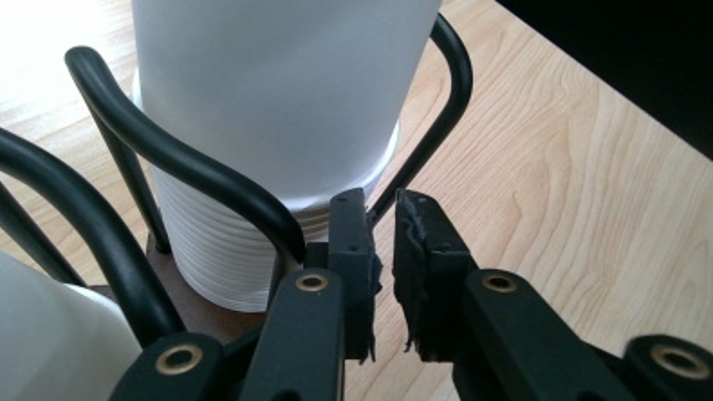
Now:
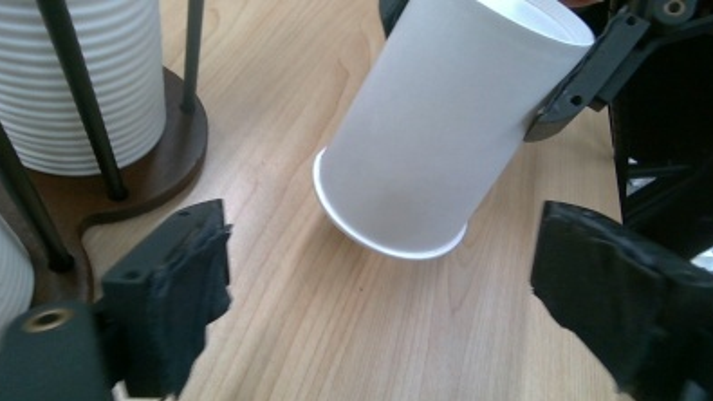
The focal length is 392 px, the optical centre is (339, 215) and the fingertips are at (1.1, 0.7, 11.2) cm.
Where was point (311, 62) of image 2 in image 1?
[483, 193]
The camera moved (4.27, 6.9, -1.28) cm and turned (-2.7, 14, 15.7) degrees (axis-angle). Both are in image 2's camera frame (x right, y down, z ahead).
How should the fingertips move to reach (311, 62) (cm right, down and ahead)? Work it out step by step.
Match in image 1: (483, 193)
Lens distortion: small
Corrected for the turn = (483, 193) rotated by (2.7, -14, -15.7) degrees = (370, 153)
Parallax in y = 153 − 62 = 91 px
Pixels from centre = 153 − 215 = -62 px
Depth = (focal length × move down − pixels from centre × move ahead) / parallax = (392 × 6.9 − (-62) × (-1.28)) / 91 = (2704.8 − 79.36) / 91 = 2625.44 / 91 = 28.9 cm
Right of the camera = (x − centre x) × depth / focal length = (311 − 339) × 28.9 / 392 = -2.1 cm
Down from the camera = (y − centre y) × depth / focal length = (62 − 215) × 28.9 / 392 = -11.3 cm
Offset = (right, down, depth) − fingertips = (-2.1, -11.3, 28.9) − (1.1, 0.7, 11.2) = (-3.2, -12.0, 17.7) cm
Between the fingers? no
